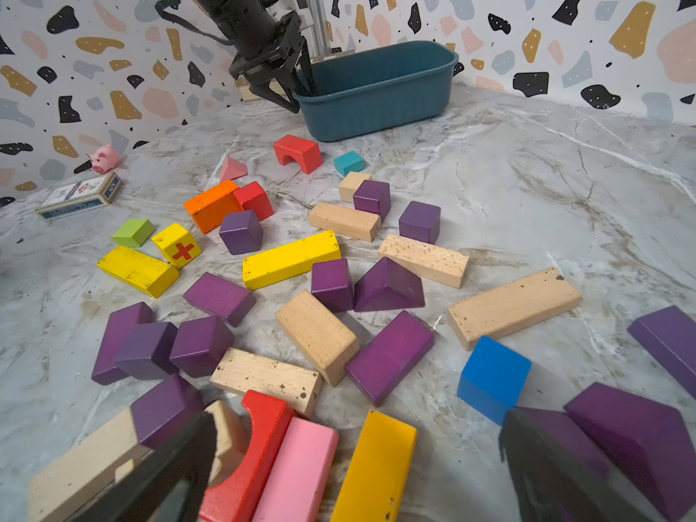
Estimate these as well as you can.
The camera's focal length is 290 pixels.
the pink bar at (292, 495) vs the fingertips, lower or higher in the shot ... lower
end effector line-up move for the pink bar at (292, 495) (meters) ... left by 0.036, then down by 0.080
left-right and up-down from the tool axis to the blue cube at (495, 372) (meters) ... right by 0.075, then down by 0.039
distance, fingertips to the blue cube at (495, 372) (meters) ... 0.103
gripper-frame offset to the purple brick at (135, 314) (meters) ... left by 0.196, then down by 0.064, then forward by 0.142
